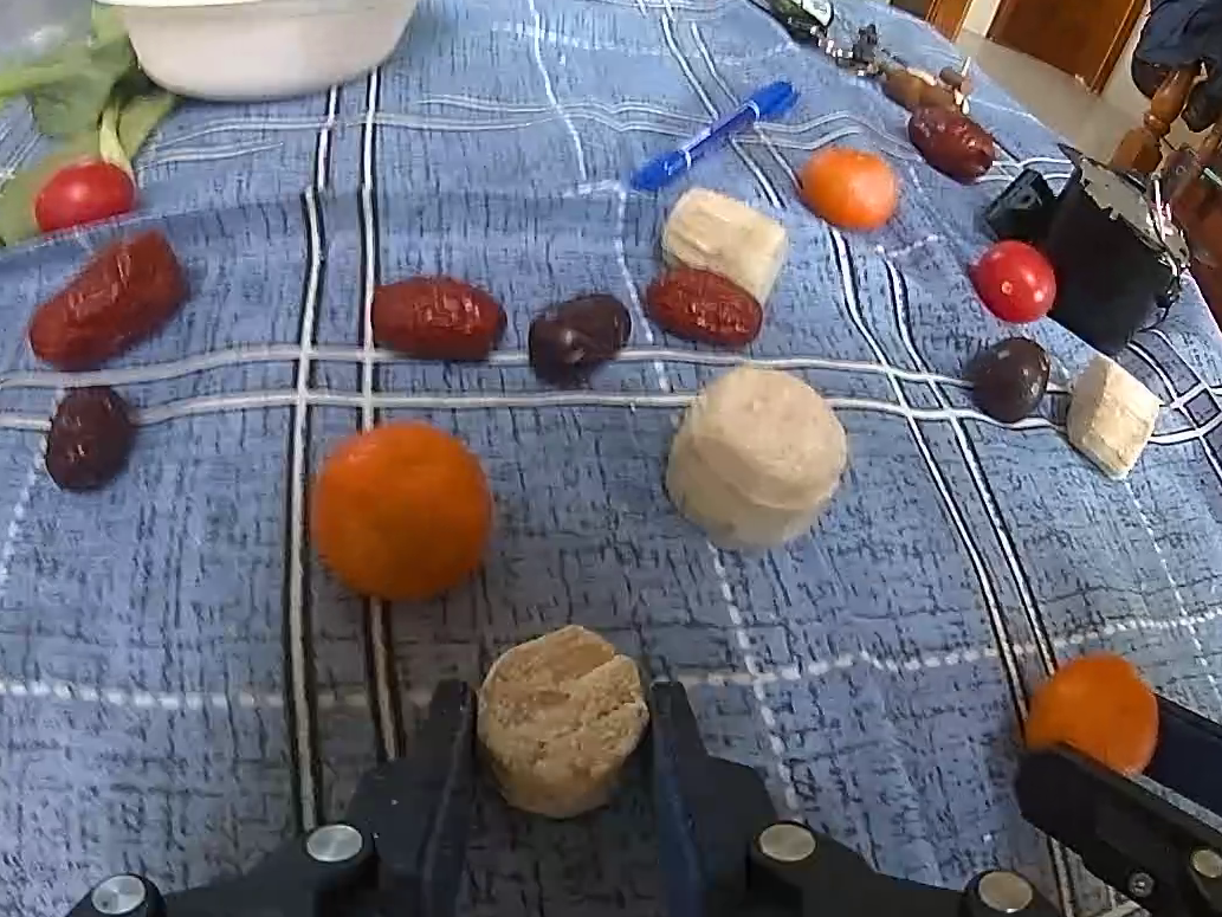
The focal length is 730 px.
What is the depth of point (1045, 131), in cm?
31.6
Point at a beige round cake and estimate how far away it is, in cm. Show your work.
Pixel: (561, 706)
Endpoints: (537, 639), (594, 809)
Size in pixels = sqrt((594 - 537)^2 + (809 - 639)^2) = 179 px
Physical size ≈ 3.0 cm
Depth = focal length * physical size / size in pixels = 730 * 3.0 / 179 = 12.2 cm
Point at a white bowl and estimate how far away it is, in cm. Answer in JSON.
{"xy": [206, 44], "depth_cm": 19.4}
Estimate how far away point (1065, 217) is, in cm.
20.3
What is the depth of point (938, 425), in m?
0.184
